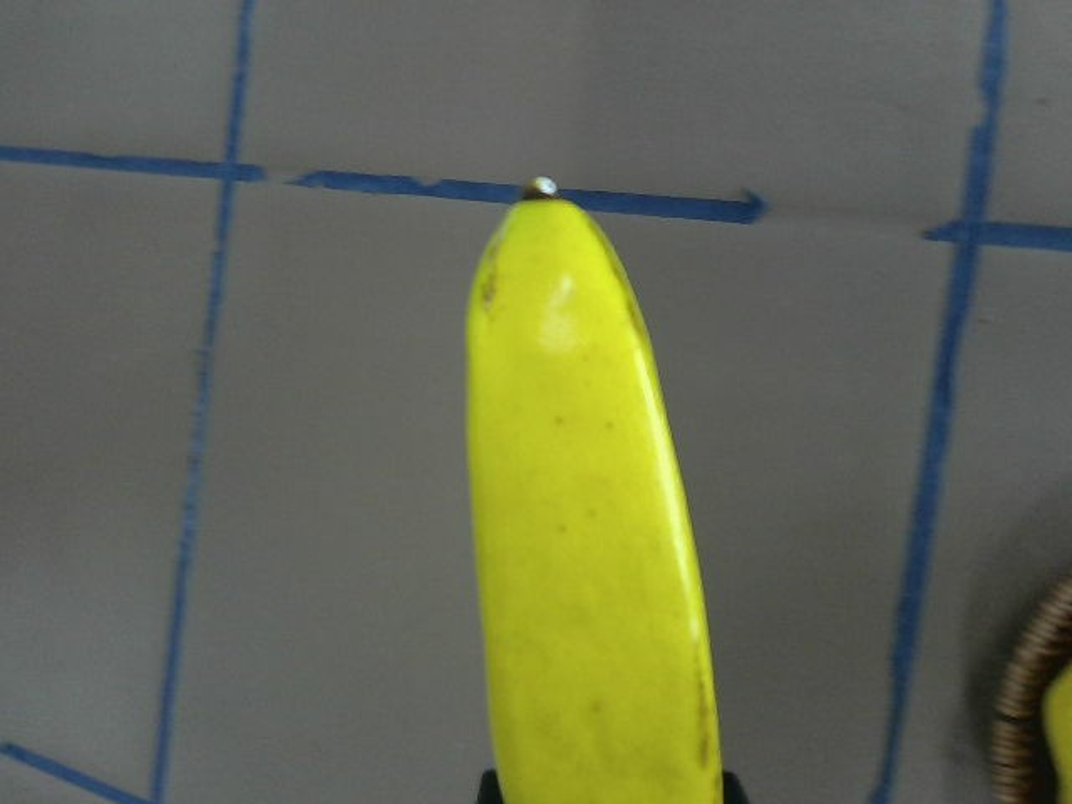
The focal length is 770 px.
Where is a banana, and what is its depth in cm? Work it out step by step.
Location: (597, 652)
Opposite edges: (473, 506), (683, 486)
Size in the image = √((683 - 473)² + (506 - 486)²) = 211 px
Actual size ≈ 3.7 cm
Depth = focal length × actual size / size in the image = 770 × 3.7 / 211 = 13.5 cm
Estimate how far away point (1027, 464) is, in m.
0.331
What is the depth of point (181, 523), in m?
0.475
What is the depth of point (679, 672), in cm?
12.4
